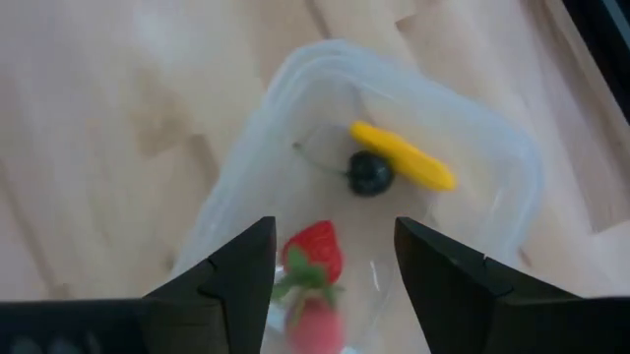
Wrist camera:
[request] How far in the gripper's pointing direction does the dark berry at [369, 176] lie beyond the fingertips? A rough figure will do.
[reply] 6 centimeters
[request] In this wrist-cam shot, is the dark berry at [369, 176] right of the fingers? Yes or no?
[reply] yes
